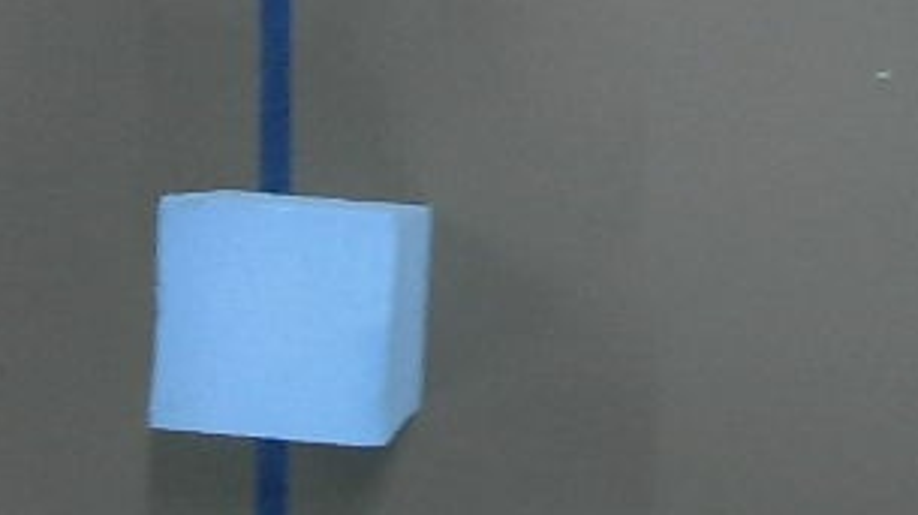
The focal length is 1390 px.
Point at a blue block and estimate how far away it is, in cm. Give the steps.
Position in the image: (290, 335)
Edge pixels: (283, 438), (295, 197)
Apparent span = sqrt((295 - 283)^2 + (438 - 197)^2) = 241 px
Real span ≈ 6.0 cm
Distance = focal length * real span / apparent span = 1390 * 6.0 / 241 = 34.6 cm
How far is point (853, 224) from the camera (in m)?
0.42
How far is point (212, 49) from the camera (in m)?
0.44
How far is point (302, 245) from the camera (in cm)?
34.8
